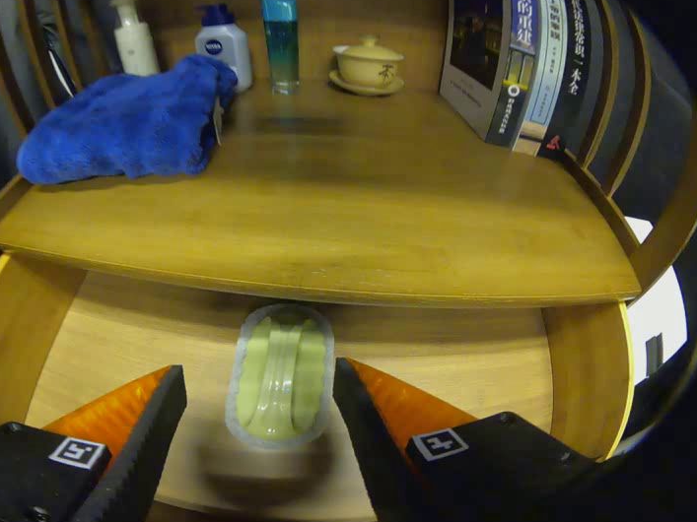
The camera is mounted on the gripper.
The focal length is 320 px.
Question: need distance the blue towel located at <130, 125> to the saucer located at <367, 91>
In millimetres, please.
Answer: 273mm

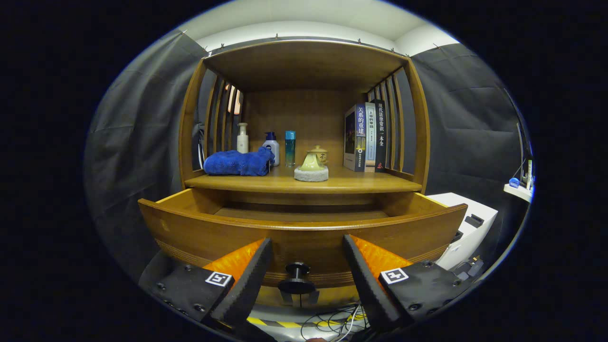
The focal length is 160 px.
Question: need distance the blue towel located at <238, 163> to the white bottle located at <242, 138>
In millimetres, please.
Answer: 245mm

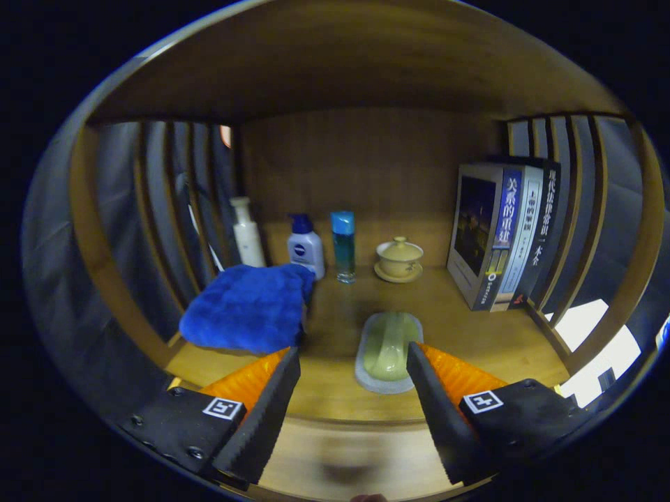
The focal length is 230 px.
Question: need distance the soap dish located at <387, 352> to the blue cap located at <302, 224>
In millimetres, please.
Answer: 280mm

